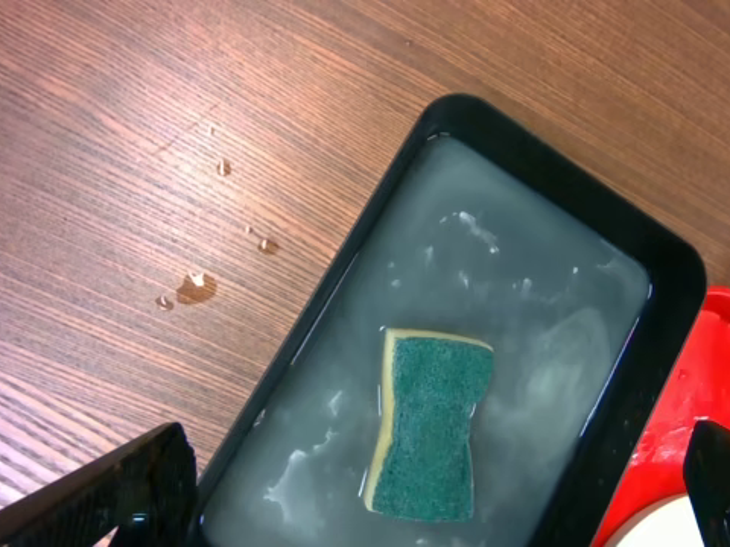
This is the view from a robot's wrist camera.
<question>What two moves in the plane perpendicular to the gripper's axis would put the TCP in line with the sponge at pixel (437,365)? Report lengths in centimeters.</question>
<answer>Left 0.1 cm; down 7.9 cm.</answer>
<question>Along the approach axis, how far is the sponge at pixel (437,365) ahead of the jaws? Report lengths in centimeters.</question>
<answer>Approx. 13.3 cm.</answer>
